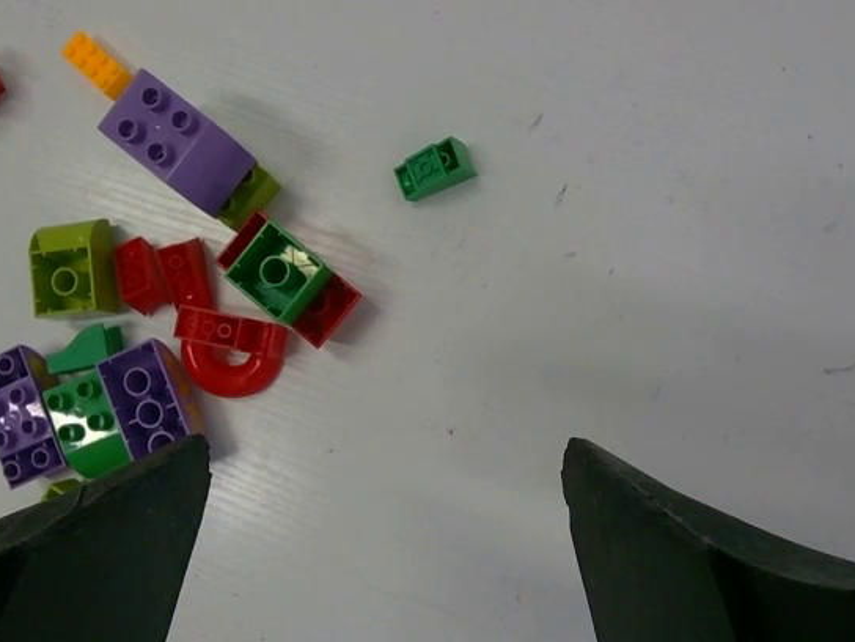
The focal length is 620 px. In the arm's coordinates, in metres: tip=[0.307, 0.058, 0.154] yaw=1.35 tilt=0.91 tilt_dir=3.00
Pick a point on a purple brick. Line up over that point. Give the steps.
Purple brick: at (157, 126)
Spot straight below the gripper: (430, 422)
Gap right in the picture ≈ -0.106 m
Gap up in the picture ≈ 0.122 m
Picture right, in the arm's axes = (cos(yaw), sin(yaw)) = (cos(1.35), sin(1.35)) = (0.219, 0.976)
Picture up, in the arm's axes = (-sin(yaw), cos(yaw)) = (-0.976, 0.219)
Move = gap right · picture right + gap up · picture up = -0.106 · (0.219, 0.976) + 0.122 · (-0.976, 0.219) = (-0.142, -0.077) m
Goal = tip + move = (0.307, 0.058) + (-0.142, -0.077) = (0.165, -0.019) m
Length of the move = √((-0.142)² + (-0.077)²) = 0.162 m
Lined up before the move (within 0.02 m)? 0.162 ≥ 0.02, so no
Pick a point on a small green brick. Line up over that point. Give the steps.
Small green brick: at (275, 271)
Spot straight below the gripper: (430, 422)
Gap right in the picture ≈ -0.065 m
Gap up in the picture ≈ 0.066 m
Picture right, in the arm's axes = (cos(yaw), sin(yaw)) = (cos(1.35), sin(1.35)) = (0.219, 0.976)
Picture up, in the arm's axes = (-sin(yaw), cos(yaw)) = (-0.976, 0.219)
Move = gap right · picture right + gap up · picture up = -0.065 · (0.219, 0.976) + 0.066 · (-0.976, 0.219) = (-0.079, -0.049) m
Goal = tip + move = (0.307, 0.058) + (-0.079, -0.049) = (0.228, 0.009) m
Length of the move = √((-0.079)² + (-0.049)²) = 0.093 m
Lined up before the move (within 0.02 m)? 0.093 ≥ 0.02, so no
